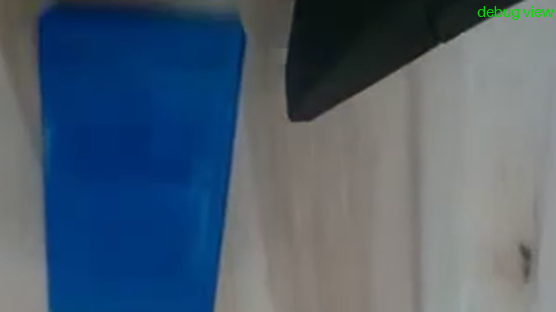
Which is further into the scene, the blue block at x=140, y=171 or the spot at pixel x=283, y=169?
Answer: spot at pixel x=283, y=169
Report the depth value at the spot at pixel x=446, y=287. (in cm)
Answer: 15.2
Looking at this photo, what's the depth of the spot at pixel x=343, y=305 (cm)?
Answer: 15.0
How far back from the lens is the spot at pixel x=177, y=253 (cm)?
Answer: 11.9
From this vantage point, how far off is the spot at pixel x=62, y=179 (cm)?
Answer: 11.0
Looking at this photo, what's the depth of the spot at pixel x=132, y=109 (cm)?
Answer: 10.6
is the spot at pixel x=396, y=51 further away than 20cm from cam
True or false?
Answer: False
